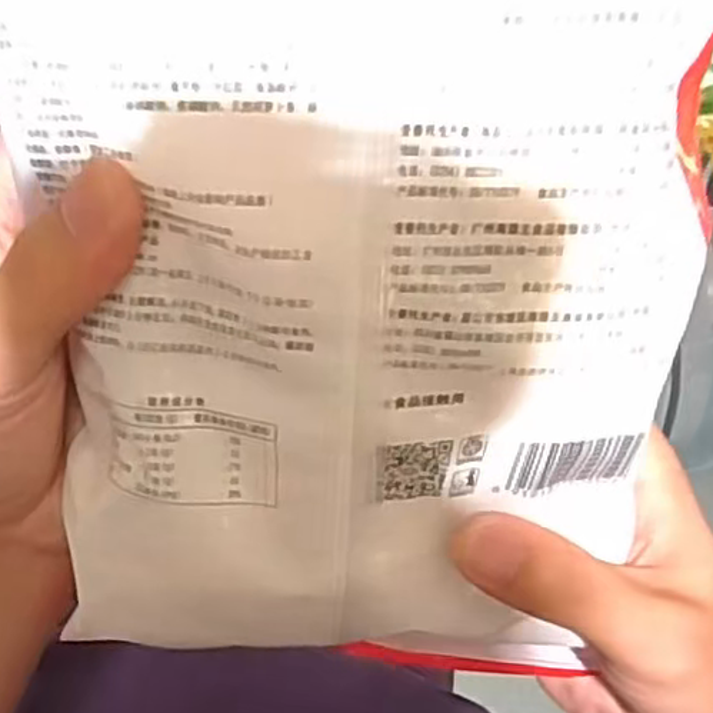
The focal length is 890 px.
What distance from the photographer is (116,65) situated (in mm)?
184

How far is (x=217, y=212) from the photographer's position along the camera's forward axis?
0.190 metres

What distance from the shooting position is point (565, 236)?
19.5 centimetres

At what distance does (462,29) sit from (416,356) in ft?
0.211

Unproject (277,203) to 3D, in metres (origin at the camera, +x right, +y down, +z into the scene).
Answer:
(-0.017, -0.030, 0.187)

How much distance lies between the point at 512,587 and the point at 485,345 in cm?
6.9

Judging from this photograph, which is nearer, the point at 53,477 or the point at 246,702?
the point at 53,477

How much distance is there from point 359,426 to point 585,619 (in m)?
0.083

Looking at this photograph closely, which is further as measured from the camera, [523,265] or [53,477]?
[53,477]

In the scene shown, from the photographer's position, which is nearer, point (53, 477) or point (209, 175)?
point (209, 175)

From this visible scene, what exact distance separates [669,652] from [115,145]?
7.32 inches

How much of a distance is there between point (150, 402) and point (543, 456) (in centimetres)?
9.6

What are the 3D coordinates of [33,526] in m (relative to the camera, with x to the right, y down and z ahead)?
(-0.097, 0.051, 0.252)

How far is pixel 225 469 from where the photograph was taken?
219mm

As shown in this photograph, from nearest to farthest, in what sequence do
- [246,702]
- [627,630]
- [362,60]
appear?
[362,60] → [627,630] → [246,702]

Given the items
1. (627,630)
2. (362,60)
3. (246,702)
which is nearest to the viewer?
(362,60)

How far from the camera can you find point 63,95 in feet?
0.624

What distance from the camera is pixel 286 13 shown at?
0.594ft

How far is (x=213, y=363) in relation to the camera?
0.211 metres

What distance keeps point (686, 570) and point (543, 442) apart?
0.074 meters

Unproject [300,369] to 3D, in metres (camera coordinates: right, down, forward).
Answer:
(-0.013, 0.004, 0.203)

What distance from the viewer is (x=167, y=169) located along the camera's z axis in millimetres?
189

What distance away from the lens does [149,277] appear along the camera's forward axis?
0.206m
